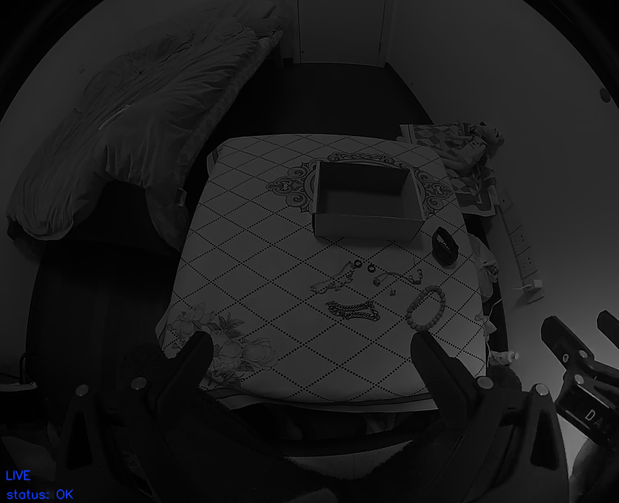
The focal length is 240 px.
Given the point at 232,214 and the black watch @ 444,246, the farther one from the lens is the point at 232,214.
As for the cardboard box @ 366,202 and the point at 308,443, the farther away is the cardboard box @ 366,202.
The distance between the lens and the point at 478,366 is 31.1 centimetres.
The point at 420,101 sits 128.2 centimetres from the camera.
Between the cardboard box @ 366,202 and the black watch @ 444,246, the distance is 17.4 centimetres.
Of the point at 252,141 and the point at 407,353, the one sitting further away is the point at 252,141.
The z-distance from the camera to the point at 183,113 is 48.8 centimetres.
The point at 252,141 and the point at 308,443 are 66.8 centimetres apart.
